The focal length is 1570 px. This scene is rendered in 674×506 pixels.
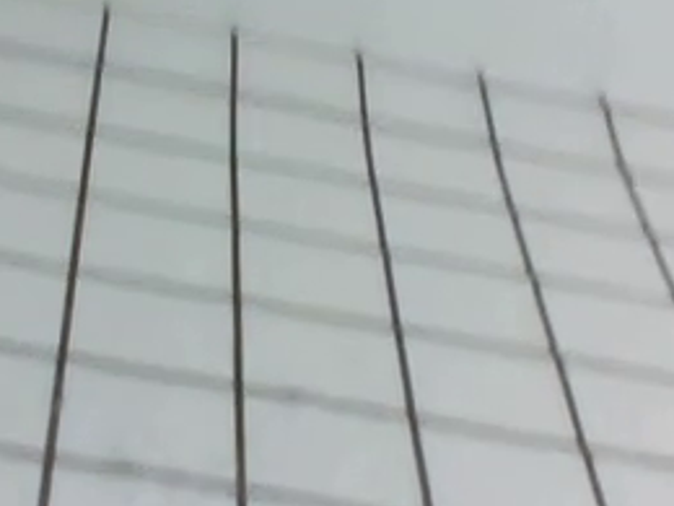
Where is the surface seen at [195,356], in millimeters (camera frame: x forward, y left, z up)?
(422, 38, -28)

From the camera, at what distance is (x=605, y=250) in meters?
0.529

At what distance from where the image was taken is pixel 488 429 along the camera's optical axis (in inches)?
17.11

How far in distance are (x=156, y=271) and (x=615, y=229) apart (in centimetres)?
17.3

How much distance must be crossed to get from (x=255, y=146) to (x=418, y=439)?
136 millimetres

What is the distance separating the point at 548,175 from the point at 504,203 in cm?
3.2

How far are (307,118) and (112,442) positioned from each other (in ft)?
0.618

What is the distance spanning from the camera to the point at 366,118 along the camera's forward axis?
55.5 cm

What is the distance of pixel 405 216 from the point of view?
0.511 metres

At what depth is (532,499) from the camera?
0.417 meters

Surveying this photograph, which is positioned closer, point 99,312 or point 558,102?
point 99,312

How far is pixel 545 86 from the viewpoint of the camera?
0.611 meters

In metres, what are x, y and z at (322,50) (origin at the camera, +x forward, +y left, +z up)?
(0.587, 0.005, 0.075)

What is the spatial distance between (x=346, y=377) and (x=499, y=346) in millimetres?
56

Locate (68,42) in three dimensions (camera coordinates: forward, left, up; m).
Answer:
(0.538, 0.093, 0.073)

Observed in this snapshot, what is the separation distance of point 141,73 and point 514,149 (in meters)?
0.135

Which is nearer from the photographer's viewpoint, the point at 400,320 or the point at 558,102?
the point at 400,320

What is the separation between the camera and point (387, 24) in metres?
0.589

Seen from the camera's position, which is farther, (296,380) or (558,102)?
(558,102)

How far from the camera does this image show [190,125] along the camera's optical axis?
0.516 meters

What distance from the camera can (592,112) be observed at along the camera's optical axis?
60.7 cm
